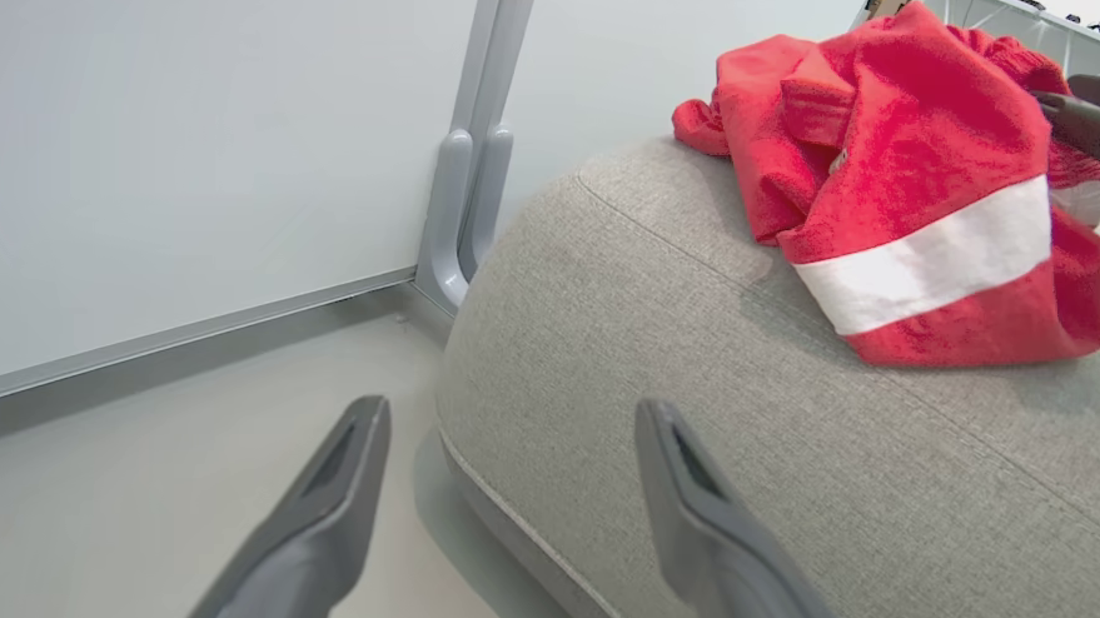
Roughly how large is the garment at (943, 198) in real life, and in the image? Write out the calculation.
Physical span ~ 19.5 cm
Edges: (820, 42), (1069, 357)
Apparent span = sqrt((1069 - 820)**2 + (357 - 42)**2) = 402 px
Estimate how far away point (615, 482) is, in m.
0.349
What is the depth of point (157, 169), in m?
0.432
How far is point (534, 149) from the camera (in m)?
0.734
